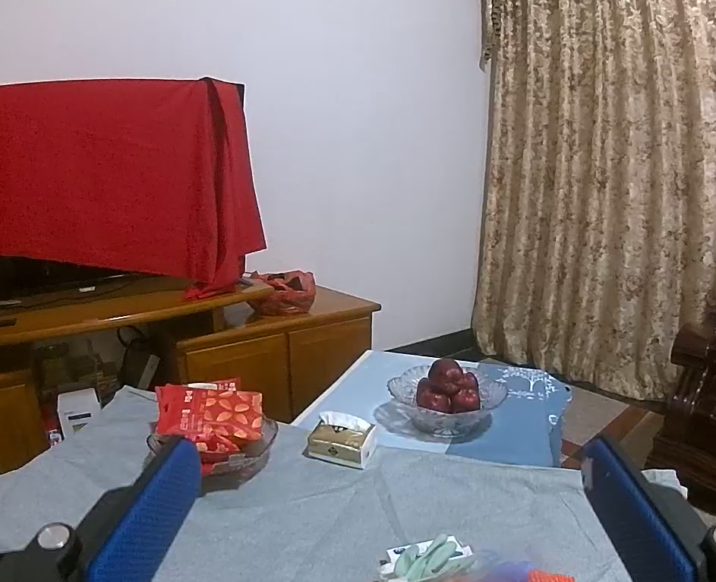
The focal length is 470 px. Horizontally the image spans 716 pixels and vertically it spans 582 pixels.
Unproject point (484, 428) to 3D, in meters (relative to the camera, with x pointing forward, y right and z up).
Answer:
(1.009, 0.288, -0.313)

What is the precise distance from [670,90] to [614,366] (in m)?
1.558

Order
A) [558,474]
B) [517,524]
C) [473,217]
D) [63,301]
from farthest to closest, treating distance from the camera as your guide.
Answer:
[473,217]
[63,301]
[558,474]
[517,524]

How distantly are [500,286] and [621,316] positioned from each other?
81.7 cm

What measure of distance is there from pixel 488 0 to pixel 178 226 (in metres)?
2.499

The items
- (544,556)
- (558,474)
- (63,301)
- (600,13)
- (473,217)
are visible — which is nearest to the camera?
(544,556)

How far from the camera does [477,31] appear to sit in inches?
103.78

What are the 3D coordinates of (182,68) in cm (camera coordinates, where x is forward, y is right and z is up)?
(159.5, -69.8, 87.1)

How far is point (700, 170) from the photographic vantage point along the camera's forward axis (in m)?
1.794

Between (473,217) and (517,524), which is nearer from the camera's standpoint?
(517,524)

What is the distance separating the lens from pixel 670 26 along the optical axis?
1.776 m

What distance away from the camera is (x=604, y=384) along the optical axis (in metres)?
2.352

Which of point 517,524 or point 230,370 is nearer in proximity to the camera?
point 517,524

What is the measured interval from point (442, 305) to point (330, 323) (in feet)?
4.068

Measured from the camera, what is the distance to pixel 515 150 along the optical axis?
2.683 metres

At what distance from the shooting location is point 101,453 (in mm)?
849

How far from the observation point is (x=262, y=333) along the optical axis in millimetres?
1567

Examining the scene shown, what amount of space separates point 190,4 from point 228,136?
0.704 meters

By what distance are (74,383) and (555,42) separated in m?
2.988

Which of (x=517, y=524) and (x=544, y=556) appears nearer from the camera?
(x=544, y=556)

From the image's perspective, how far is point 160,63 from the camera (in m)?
1.532

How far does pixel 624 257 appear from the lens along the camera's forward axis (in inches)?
87.13

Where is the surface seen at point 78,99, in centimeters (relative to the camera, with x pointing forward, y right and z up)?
(115.8, -86.3, 58.8)
